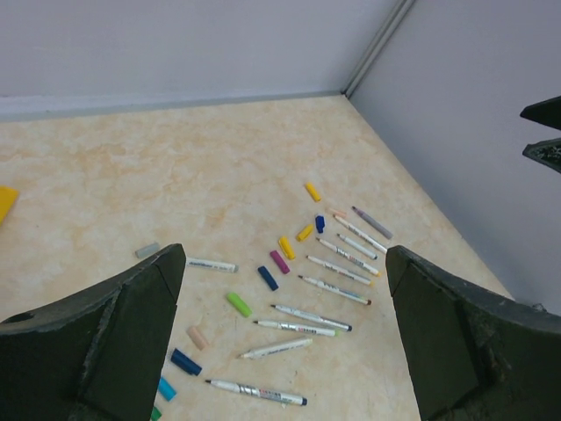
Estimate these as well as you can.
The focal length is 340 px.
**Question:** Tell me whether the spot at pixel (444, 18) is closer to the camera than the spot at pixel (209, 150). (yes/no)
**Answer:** no

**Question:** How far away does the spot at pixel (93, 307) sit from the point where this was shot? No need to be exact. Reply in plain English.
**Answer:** Along the camera's viewing axis, the spot at pixel (93, 307) is 8 centimetres out.

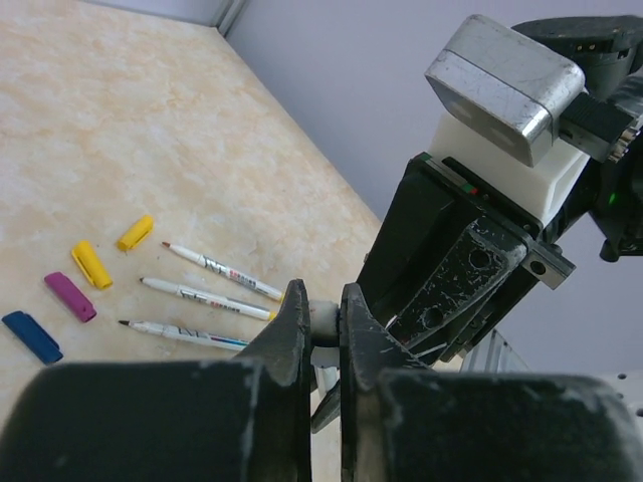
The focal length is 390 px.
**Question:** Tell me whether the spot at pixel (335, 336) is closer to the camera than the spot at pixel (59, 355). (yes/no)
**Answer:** yes

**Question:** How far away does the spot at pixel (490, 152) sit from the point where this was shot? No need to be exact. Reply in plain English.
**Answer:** Along the camera's viewing axis, the spot at pixel (490, 152) is 15 centimetres out.

